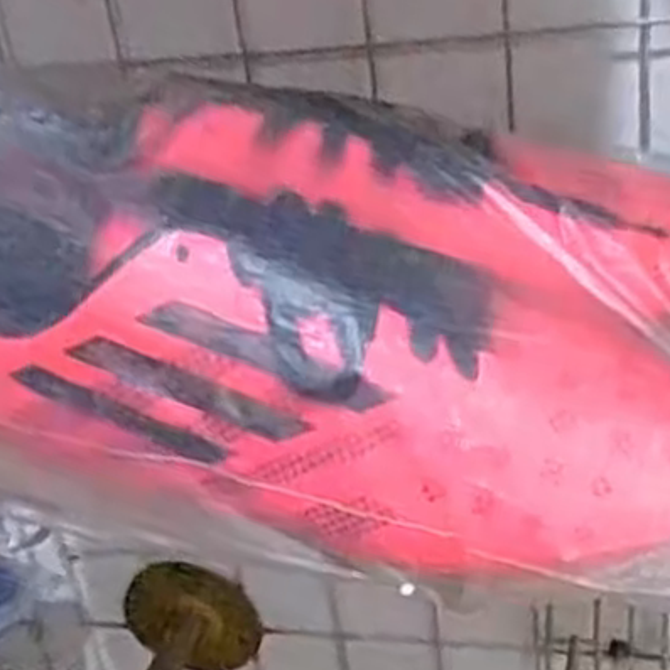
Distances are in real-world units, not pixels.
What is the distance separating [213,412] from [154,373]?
0.019m

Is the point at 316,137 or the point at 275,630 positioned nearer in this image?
the point at 316,137

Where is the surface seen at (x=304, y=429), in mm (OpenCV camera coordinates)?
(-8, 26, 313)

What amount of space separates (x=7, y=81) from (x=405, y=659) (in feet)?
1.166

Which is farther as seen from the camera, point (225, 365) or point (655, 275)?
point (655, 275)

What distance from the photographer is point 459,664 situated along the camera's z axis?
598 mm

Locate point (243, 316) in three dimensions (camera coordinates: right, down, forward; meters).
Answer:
(-0.024, -0.005, 0.310)

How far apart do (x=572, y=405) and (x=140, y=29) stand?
0.242 m

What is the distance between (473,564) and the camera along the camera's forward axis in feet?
1.016

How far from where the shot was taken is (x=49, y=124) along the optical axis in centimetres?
37.4

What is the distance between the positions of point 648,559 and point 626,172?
134 mm

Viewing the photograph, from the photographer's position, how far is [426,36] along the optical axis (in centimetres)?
43.6

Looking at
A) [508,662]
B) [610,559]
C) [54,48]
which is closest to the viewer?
[610,559]

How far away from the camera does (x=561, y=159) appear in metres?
0.379

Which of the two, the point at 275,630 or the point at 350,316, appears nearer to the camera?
the point at 350,316

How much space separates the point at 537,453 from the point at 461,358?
0.105 ft

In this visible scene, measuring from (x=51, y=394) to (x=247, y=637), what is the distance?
31.8 centimetres

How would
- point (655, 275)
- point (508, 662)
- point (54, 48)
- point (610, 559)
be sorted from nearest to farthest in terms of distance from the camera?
point (610, 559) < point (655, 275) < point (54, 48) < point (508, 662)

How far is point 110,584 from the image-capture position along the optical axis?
628 millimetres

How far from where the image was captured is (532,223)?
35.4 centimetres

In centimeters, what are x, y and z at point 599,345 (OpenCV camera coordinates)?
(7.4, 0.3, 32.6)

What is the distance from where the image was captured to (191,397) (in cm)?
31.6

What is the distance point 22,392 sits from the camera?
33.3cm
